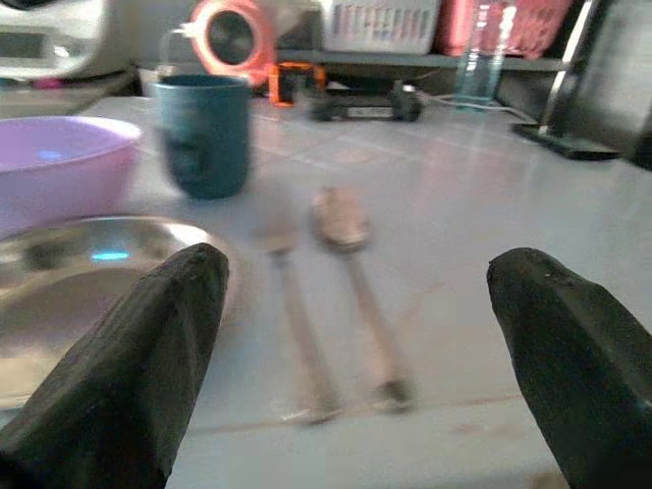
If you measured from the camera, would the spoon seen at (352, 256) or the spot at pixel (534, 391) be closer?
Pretty sure it's the spot at pixel (534, 391).
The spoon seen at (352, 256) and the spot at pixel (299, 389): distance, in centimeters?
roughly 11.8 centimeters
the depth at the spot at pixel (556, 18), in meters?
Looks like 0.811 meters.
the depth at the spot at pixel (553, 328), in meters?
The camera is 0.073 meters from the spot at pixel (553, 328).
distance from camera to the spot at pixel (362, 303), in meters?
The spot at pixel (362, 303) sits about 0.239 meters away.
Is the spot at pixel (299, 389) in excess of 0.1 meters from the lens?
yes
